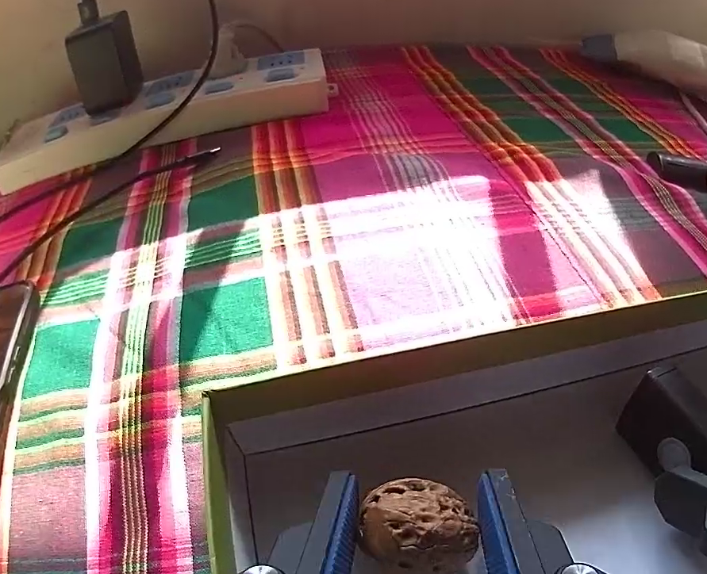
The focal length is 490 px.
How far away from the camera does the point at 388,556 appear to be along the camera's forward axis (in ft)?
0.319

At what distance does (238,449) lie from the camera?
0.445 ft

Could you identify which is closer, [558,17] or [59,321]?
[59,321]

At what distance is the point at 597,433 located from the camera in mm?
136

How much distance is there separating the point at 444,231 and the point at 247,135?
153mm

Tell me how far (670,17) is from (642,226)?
0.385 m

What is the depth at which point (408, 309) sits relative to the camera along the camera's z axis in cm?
18.1

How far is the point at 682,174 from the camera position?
9.69 inches

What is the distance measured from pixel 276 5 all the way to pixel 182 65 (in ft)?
0.313

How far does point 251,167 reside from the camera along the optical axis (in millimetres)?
262

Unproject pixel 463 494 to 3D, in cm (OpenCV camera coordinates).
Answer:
(3.1, 5.9, 12.7)

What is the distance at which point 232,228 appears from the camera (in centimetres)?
22.4

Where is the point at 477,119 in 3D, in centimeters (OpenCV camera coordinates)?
(7.7, -11.1, 29.9)

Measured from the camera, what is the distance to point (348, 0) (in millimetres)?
383

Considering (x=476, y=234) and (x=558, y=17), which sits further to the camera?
(x=558, y=17)

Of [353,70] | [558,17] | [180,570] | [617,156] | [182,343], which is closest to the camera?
[180,570]

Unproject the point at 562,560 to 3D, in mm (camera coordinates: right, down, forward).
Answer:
(38, 50, 74)

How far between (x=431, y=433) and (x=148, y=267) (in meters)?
0.147

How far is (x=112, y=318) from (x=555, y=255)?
0.192 meters

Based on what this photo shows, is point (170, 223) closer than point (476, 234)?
No

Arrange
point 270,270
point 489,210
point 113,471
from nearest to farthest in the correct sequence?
point 113,471 → point 270,270 → point 489,210

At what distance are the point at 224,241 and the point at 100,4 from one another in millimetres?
300

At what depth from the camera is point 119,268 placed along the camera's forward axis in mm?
214
